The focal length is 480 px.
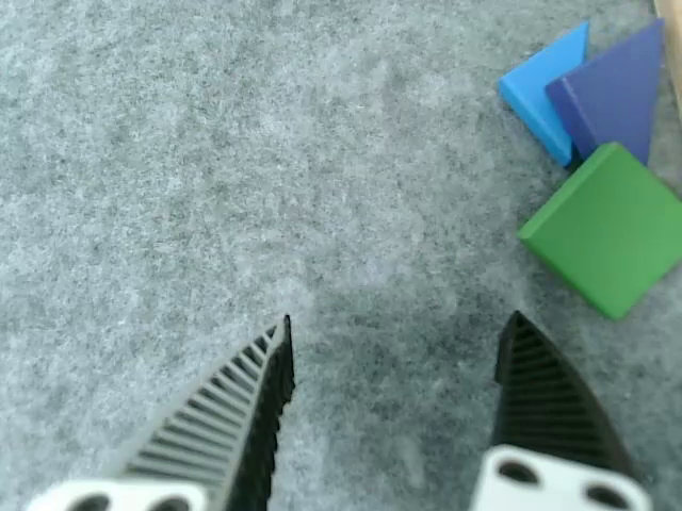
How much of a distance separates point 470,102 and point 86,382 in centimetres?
15.5

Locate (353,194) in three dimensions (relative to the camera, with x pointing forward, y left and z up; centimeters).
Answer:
(15.7, -0.5, 2.0)

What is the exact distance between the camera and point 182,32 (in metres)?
0.18

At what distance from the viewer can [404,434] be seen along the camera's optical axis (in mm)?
137

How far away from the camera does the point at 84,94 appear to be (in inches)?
7.24

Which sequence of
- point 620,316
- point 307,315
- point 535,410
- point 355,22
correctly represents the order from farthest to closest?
point 355,22 → point 307,315 → point 620,316 → point 535,410

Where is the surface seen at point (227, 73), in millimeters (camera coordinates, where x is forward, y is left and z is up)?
(176, 41, 66)

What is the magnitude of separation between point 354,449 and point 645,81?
13.5cm

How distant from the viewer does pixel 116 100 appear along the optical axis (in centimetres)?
18.1

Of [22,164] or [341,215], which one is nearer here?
[341,215]

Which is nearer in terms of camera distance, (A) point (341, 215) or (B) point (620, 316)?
(B) point (620, 316)

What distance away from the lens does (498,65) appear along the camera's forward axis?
160 millimetres

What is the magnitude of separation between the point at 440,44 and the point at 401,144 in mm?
39

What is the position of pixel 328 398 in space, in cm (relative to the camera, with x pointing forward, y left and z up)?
(14.3, 0.3, -4.3)

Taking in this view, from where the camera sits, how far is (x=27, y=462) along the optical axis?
15.3 centimetres

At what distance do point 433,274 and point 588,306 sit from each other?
44mm

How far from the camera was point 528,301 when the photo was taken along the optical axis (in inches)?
5.55

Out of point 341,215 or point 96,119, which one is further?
point 96,119

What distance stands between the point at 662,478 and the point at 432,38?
149 millimetres

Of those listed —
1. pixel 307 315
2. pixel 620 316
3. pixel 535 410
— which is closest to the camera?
pixel 535 410

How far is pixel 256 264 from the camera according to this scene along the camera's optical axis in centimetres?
15.7

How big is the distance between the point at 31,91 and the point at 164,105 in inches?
2.30

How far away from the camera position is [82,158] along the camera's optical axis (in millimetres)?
177
